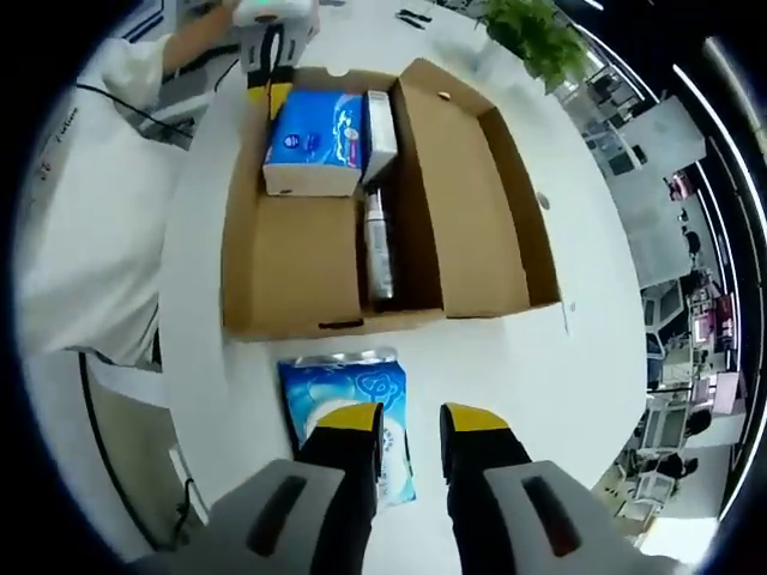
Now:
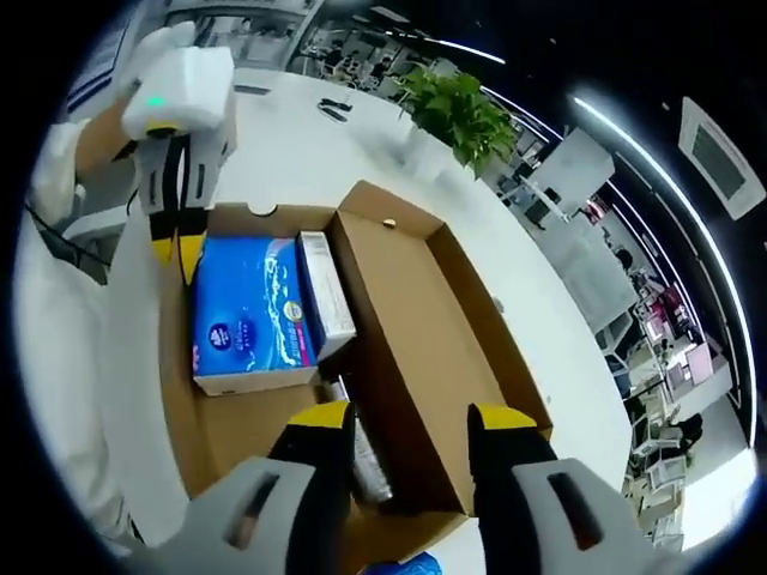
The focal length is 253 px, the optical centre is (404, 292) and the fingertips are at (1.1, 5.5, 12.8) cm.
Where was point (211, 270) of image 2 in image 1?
[292, 107]
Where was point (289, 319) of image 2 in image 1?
[347, 137]
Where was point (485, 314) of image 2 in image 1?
[516, 176]
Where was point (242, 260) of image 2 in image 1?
[318, 103]
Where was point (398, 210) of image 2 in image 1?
[452, 86]
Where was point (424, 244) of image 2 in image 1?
[476, 120]
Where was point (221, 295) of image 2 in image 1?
[297, 120]
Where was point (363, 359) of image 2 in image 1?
[399, 181]
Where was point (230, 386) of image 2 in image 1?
[289, 182]
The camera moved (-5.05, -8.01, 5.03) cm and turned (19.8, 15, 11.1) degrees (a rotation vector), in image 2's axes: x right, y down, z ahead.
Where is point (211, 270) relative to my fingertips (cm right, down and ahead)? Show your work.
Match in image 1: (292, 107)
Lens distortion: too large to triangulate
Depth ≈ 16.1 cm
Right of the camera ≈ -15.8 cm
Down from the camera ≈ -1.8 cm
Offset = (right, down, depth) - fingertips = (-15.8, -1.8, 16.1) - (1.1, 5.5, 12.8) = (-16.9, -7.3, 3.3) cm
If I closed now, would that point be between the fingertips? no
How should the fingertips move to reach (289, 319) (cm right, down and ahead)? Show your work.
Match in image 1: (347, 137)
Lens distortion: too large to triangulate
Depth ≈ 17.9 cm
Right of the camera ≈ -8.9 cm
Down from the camera ≈ 2.1 cm
Offset = (right, down, depth) - fingertips = (-8.9, 2.1, 17.9) - (1.1, 5.5, 12.8) = (-10.0, -3.4, 5.1) cm
If I closed now, would that point be between the fingertips? no
